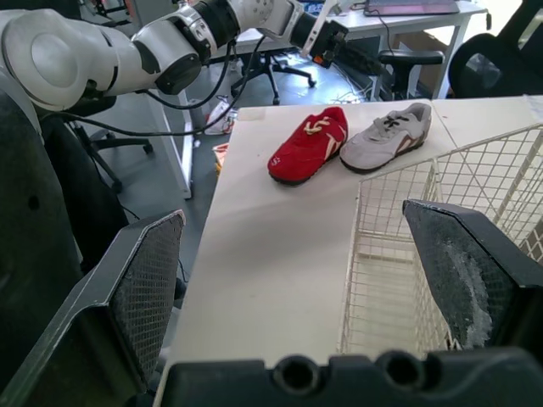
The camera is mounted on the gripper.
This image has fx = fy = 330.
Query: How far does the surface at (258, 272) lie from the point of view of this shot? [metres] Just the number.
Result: 0.40
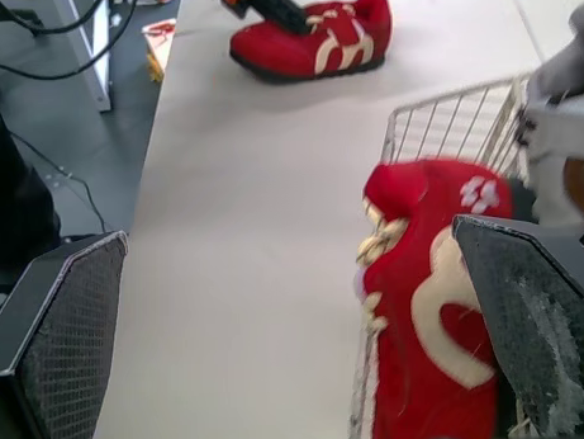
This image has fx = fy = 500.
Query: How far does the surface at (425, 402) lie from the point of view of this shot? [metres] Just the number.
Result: 0.21
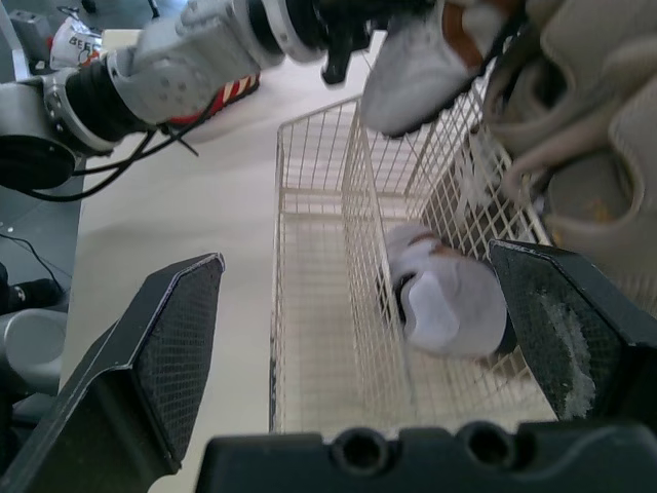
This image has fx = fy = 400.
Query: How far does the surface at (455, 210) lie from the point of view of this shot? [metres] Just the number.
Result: 0.32
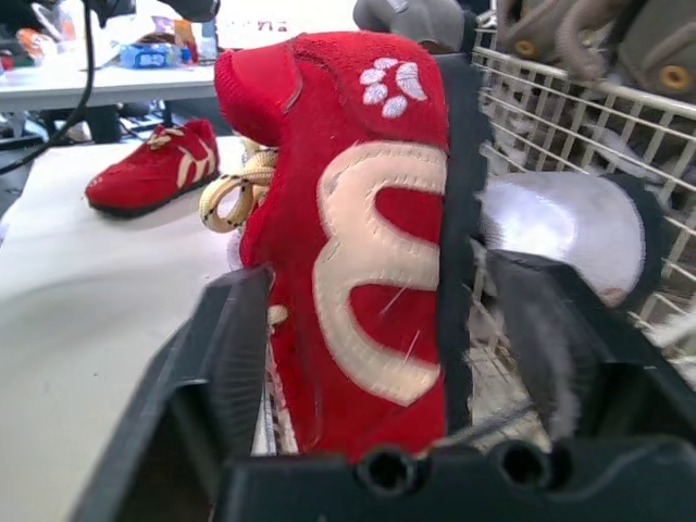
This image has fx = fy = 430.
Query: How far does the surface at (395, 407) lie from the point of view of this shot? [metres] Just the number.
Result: 0.12
